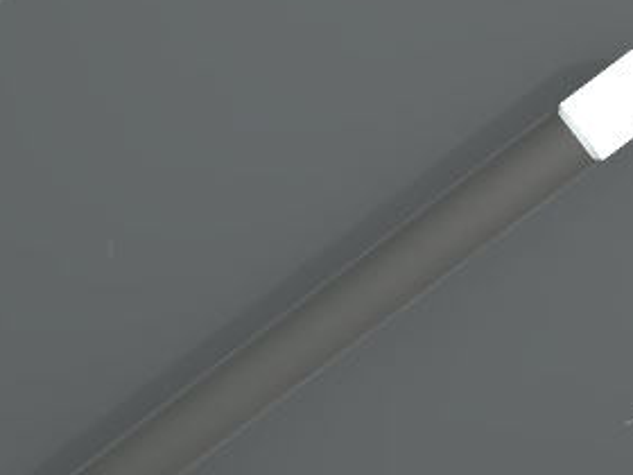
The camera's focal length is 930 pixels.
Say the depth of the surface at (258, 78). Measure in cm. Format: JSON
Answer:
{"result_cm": 13.1}
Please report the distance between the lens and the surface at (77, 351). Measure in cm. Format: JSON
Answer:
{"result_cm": 14.4}
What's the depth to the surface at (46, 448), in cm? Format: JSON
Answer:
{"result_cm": 14.9}
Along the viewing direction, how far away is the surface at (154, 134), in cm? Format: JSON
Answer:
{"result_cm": 13.5}
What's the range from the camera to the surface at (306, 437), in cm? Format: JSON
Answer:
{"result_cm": 14.3}
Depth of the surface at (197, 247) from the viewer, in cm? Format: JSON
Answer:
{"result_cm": 13.8}
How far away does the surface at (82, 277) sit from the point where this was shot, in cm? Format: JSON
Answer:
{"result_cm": 14.1}
